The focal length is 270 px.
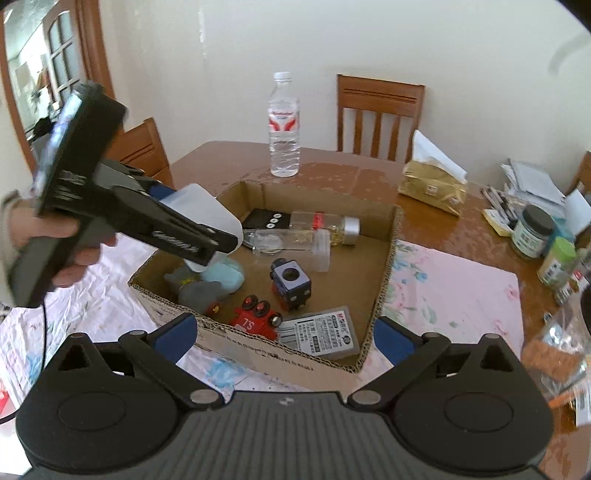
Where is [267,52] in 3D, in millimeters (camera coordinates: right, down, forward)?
(-89, -956, 1056)

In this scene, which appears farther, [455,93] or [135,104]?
[135,104]

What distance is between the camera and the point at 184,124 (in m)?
1.514

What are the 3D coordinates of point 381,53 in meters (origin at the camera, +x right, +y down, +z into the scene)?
(0.400, -0.843, 0.884)

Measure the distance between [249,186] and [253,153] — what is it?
0.289 meters

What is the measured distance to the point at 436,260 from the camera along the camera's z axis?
1.184ft

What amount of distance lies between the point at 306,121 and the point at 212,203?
1.157 meters

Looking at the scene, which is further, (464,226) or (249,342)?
(464,226)

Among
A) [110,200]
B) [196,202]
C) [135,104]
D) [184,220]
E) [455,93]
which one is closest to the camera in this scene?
[110,200]

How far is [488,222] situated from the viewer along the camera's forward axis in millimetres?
422

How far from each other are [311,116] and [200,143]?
29.61 inches

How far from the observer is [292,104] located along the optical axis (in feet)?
1.514

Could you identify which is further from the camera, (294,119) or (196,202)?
(294,119)

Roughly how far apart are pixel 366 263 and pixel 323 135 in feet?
3.564

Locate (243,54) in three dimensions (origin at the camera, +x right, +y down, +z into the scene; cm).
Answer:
(-21.3, -98.9, 109.1)

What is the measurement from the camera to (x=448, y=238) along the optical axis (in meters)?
0.398

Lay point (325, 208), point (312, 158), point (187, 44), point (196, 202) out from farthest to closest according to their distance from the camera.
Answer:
point (187, 44), point (312, 158), point (325, 208), point (196, 202)

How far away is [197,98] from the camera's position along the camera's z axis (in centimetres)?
135.6

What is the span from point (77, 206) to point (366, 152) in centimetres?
122.8

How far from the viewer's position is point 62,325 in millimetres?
299

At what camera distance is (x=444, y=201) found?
1.432 ft

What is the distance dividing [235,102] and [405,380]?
1532 mm

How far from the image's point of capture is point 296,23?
0.908 m
